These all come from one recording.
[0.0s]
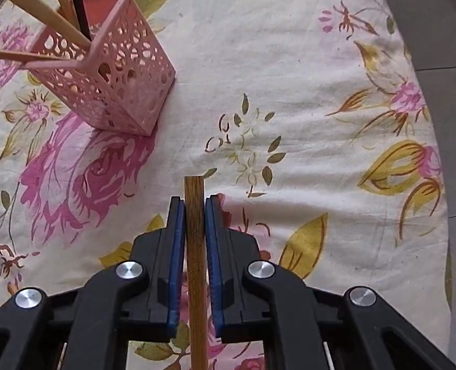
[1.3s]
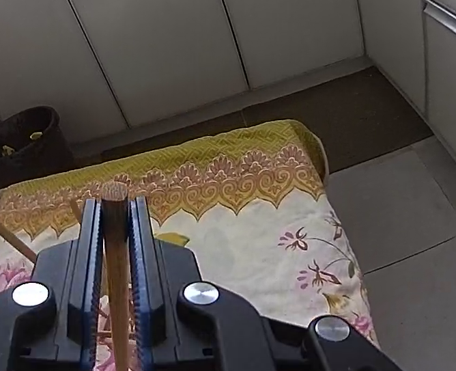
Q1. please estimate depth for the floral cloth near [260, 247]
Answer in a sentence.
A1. I'd estimate 22.8 in.

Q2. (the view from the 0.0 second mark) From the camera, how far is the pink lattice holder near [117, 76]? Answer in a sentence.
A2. It's 7.9 in away.

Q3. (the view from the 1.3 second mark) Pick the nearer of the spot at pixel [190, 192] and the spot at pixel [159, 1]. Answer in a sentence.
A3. The spot at pixel [190, 192] sits closer.

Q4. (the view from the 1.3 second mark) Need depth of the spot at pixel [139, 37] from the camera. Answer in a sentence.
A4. It's about 43.6 in away.

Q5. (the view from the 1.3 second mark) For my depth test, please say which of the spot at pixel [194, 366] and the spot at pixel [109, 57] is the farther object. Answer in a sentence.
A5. The spot at pixel [109, 57] lies farther out.

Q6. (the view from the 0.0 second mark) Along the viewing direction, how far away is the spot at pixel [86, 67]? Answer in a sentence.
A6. I'd estimate 6.8 in.

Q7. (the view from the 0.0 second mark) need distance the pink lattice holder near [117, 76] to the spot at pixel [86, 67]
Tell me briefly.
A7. Approximately 1.2 in.

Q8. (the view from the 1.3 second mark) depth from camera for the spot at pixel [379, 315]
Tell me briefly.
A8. 30.2 in, roughly.

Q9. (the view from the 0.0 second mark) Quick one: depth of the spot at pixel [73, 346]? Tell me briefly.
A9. Depth: 2.1 in.

